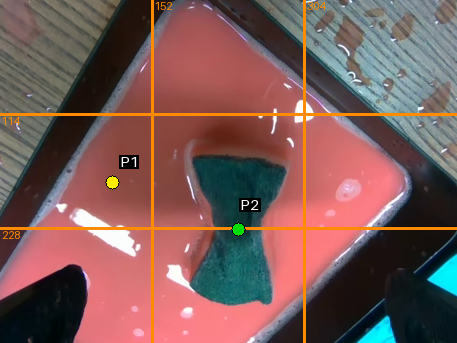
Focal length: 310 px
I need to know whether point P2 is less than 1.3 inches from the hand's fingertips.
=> No.
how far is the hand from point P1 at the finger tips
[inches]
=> 4.6 inches.
